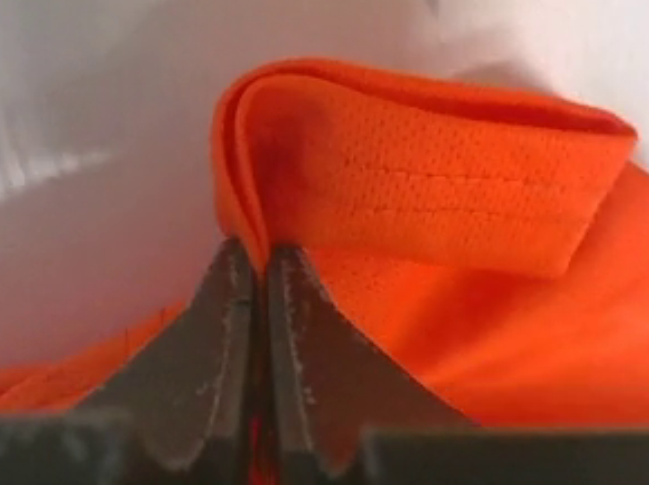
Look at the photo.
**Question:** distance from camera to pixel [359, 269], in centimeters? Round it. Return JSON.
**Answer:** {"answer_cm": 17}

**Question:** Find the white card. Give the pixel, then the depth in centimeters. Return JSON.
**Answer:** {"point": null, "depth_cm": null}

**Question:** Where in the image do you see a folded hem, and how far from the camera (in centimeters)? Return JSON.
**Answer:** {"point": [435, 175], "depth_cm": 16}

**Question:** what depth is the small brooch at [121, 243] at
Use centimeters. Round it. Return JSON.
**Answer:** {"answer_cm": null}

